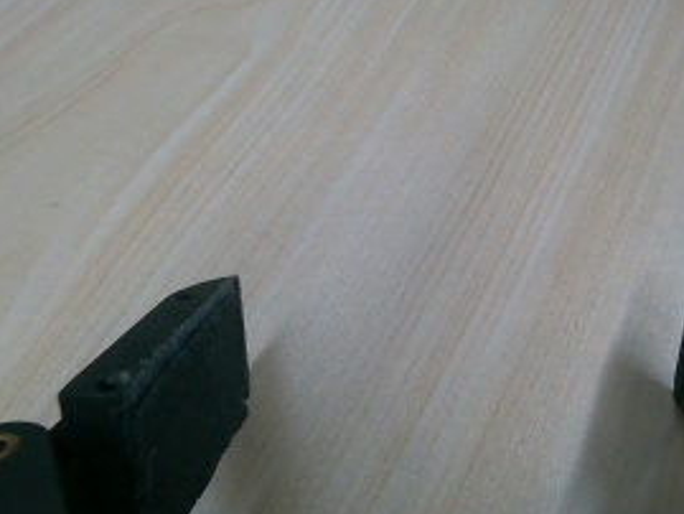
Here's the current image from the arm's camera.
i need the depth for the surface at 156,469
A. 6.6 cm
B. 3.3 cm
A. 6.6 cm
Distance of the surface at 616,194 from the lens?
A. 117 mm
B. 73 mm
A. 117 mm
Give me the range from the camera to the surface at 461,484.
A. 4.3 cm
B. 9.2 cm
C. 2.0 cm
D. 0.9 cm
B. 9.2 cm
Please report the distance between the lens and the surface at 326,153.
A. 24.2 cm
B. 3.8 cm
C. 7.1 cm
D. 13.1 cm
D. 13.1 cm
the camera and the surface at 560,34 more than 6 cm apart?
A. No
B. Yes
B. Yes
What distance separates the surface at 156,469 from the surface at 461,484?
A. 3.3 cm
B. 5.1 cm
B. 5.1 cm
